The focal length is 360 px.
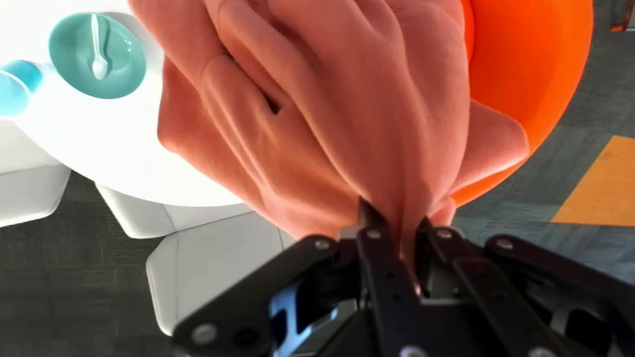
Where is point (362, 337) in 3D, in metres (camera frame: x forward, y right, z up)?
(0.084, 0.010, -0.036)

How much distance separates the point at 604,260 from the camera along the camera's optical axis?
3.180m

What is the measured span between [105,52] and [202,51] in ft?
2.417

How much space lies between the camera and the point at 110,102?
839 mm

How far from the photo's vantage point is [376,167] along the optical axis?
0.154 metres

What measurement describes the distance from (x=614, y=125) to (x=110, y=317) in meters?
3.326

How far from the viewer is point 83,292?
1977 mm

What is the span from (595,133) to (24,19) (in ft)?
9.319

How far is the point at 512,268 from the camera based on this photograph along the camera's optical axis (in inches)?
4.47

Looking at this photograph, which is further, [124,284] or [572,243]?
[572,243]

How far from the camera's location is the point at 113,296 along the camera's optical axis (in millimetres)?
2043

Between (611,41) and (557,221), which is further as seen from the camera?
(557,221)

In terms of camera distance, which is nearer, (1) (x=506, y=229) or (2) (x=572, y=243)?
(1) (x=506, y=229)

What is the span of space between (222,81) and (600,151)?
2962mm

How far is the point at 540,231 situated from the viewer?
274.9 centimetres

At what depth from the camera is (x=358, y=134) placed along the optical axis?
0.157 m

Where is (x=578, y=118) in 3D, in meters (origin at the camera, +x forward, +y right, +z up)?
(2.231, 1.579, 0.378)

